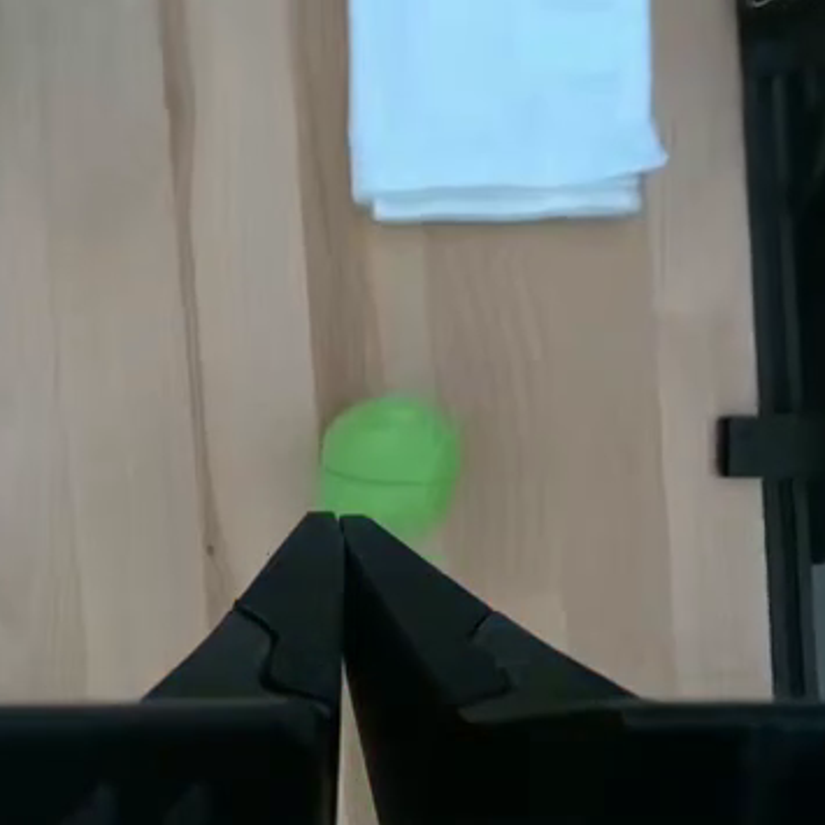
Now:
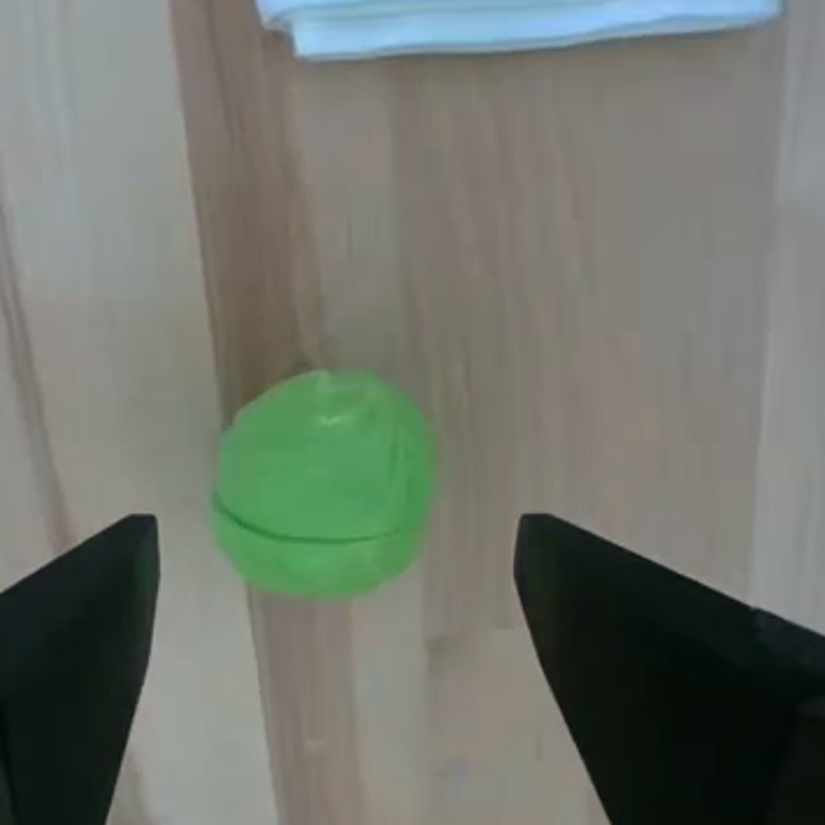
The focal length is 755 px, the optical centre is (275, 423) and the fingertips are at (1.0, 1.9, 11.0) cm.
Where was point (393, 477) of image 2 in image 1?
[435, 448]
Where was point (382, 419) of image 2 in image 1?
[429, 418]
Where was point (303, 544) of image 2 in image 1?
[379, 486]
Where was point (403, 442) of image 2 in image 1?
[441, 432]
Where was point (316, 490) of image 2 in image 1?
[388, 453]
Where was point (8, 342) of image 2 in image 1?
[187, 377]
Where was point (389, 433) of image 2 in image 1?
[433, 426]
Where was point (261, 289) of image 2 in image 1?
[345, 355]
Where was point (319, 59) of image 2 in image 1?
[386, 221]
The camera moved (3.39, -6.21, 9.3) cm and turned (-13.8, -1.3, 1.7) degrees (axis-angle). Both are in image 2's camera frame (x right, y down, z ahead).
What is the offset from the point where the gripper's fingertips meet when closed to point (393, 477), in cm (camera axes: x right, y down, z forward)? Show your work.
Same point in image 1: (435, 448)
Lens distortion: small
With the camera's turn undone = (435, 448) rotated by (13.8, 1.3, -1.7) degrees = (455, 258)
Disparity in y = 258 - 477 = -219 px
Pixels from centre = 258 - 423 = -165 px
Depth = (focal length * move down - pixels from centre * move ahead) / disparity = (755 * (-6.21) - (-165) * 9.3) / (-219) = (-4688.55 - (-1534.5)) / (-219) = -3154.05 / (-219) = 14.4 cm
Right of the camera = (x - centre x) * depth / focal length = (393 - 275) * 14.4 / 755 = 2.3 cm
Down from the camera = (y - centre y) * depth / focal length = (477 - 423) * 14.4 / 755 = 1.0 cm
Offset = (right, down, depth) - fingertips = (2.3, 1.0, 14.4) - (1.0, 1.9, 11.0) = (1.3, -0.9, 3.4) cm
Between the fingers? no
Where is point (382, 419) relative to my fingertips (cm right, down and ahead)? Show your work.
Same point in image 1: (429, 418)
Lens distortion: small
With the camera's turn undone = (429, 418) rotated by (13.8, 1.3, -1.7) degrees = (449, 227)
Disparity in y = 227 - 419 = -192 px
Pixels from centre = 227 - 423 = -196 px
Depth = (focal length * move down - pixels from centre * move ahead) / disparity = (755 * (-6.21) - (-196) * 9.3) / (-192) = (-4688.55 - (-1822.8)) / (-192) = -2865.75 / (-192) = 14.9 cm
Right of the camera = (x - centre x) * depth / focal length = (382 - 275) * 14.9 / 755 = 2.1 cm
Down from the camera = (y - centre y) * depth / focal length = (419 - 423) * 14.9 / 755 = -0.1 cm
Offset = (right, down, depth) - fingertips = (2.1, -0.1, 14.9) - (1.0, 1.9, 11.0) = (1.1, -2.0, 3.9) cm
Between the fingers? no
